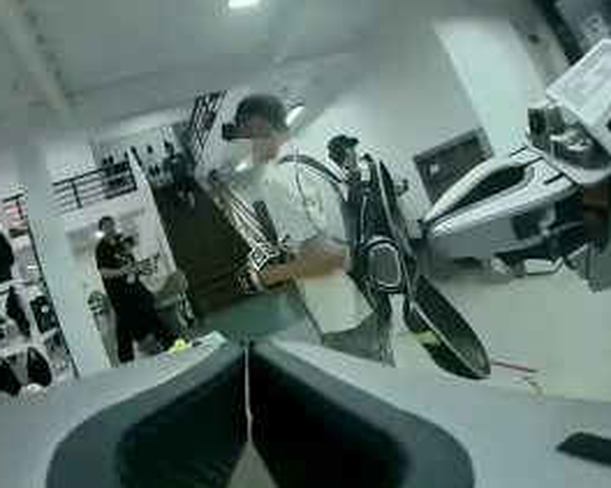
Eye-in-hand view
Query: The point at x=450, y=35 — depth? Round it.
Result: 10 ft
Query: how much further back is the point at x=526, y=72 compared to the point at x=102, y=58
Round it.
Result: 4 ft
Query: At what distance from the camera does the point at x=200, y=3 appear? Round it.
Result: 7 ft
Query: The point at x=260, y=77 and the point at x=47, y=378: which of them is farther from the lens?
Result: the point at x=260, y=77
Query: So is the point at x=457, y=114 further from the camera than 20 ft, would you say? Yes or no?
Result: no
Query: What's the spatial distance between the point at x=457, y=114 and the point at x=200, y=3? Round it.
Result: 8 ft
